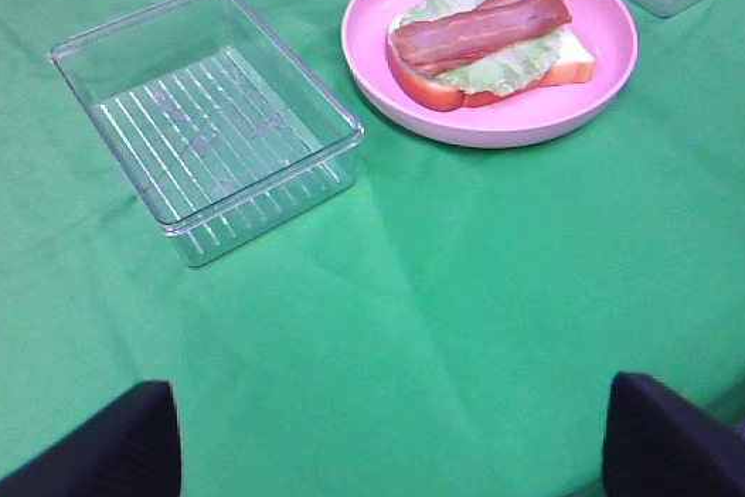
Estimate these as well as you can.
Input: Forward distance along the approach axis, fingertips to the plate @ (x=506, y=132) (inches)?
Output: 13.6 in
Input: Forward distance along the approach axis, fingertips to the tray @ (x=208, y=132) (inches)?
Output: 15.2 in
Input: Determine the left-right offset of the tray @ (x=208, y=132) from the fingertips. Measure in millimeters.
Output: left: 121 mm
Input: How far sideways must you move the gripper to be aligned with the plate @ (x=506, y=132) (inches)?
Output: right: 3.2 in
